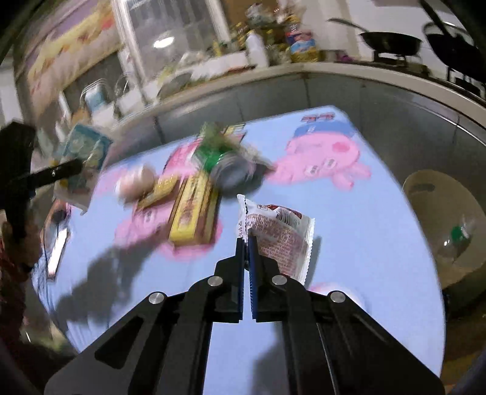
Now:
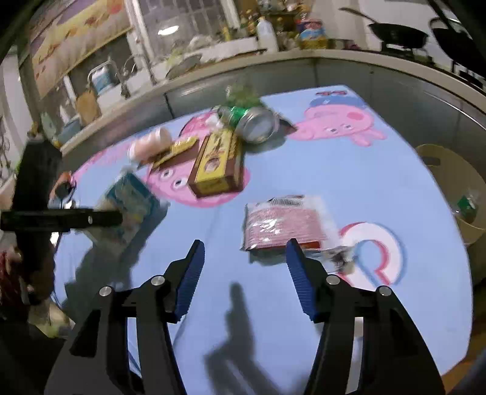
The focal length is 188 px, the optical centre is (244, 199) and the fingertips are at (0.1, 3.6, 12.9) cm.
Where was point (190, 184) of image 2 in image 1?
[167, 235]
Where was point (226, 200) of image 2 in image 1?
[199, 255]
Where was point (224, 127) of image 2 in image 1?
[200, 172]
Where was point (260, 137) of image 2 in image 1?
[235, 184]
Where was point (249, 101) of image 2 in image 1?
[224, 145]
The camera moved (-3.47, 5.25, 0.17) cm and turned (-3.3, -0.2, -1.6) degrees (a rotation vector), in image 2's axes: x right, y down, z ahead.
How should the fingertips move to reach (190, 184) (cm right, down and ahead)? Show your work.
In image 1: (167, 235)
Lens distortion: too large to triangulate
Depth by eye ~ 22.1 cm
Right of the camera ~ -6.6 cm
Down from the camera ~ -1.8 cm
From the fingertips = (right, down, depth) - fingertips = (-6.6, -1.8, 22.1) - (0.1, 3.6, 12.9) = (-6.7, -5.4, 9.2) cm
Would closing now pinch that exact spot? no
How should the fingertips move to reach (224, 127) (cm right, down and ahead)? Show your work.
In image 1: (200, 172)
Lens distortion: too large to triangulate
Depth by eye ~ 29.6 cm
Right of the camera ~ -3.3 cm
Down from the camera ~ -12.0 cm
From the fingertips = (right, down, depth) - fingertips = (-3.3, -12.0, 29.6) - (0.1, 3.6, 12.9) = (-3.4, -15.6, 16.7) cm
Would closing now pinch that exact spot? no
